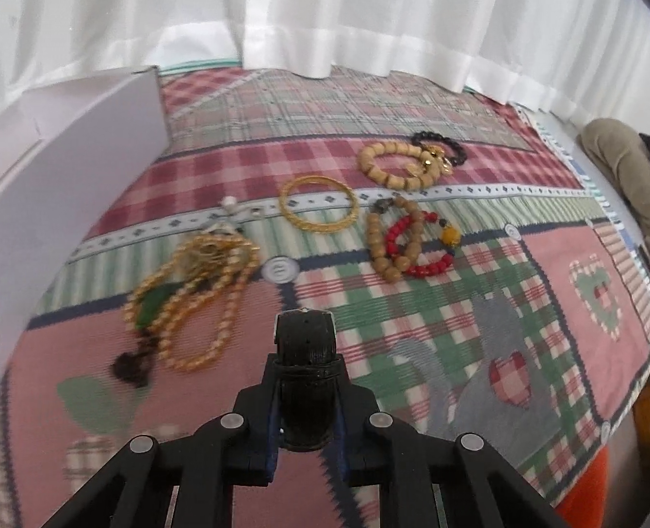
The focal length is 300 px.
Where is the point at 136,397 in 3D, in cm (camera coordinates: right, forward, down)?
(-11.5, 14.3, 8.1)

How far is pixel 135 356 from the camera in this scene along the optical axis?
0.15 m

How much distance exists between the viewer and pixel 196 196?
0.797 feet

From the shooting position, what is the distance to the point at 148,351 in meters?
0.16

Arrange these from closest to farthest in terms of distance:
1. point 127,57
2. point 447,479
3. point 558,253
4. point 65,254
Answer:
1. point 447,479
2. point 65,254
3. point 558,253
4. point 127,57

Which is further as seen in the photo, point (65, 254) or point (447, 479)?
point (65, 254)

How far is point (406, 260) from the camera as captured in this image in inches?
8.54

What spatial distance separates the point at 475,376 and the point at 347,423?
0.15 meters

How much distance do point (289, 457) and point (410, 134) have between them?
1.234 ft

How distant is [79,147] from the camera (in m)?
0.16

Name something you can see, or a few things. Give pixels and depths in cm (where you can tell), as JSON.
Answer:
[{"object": "tan cushion", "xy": [621, 169]}, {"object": "patchwork quilt", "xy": [548, 237], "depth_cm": 28.9}]

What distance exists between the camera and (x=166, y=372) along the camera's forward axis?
15.7 centimetres

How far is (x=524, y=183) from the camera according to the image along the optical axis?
0.35 meters

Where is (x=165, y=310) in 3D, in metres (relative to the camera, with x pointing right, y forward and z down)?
(-0.105, 0.176, 0.029)

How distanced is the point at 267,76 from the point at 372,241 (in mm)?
373

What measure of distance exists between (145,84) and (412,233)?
27.8 cm

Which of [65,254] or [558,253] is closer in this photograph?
[65,254]

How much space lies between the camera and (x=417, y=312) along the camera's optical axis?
0.679 feet
